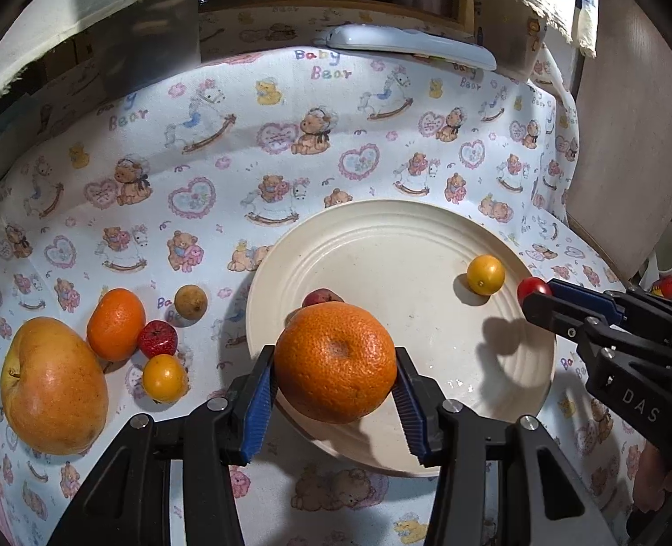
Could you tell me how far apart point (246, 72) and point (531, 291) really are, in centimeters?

21.0 cm.

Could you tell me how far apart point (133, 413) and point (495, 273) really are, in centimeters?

25.4 cm.

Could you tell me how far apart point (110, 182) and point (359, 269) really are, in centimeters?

18.7 cm.

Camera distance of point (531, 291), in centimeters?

12.7 cm.

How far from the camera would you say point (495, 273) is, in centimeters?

16.2 cm.

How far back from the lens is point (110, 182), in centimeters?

12.9 cm.

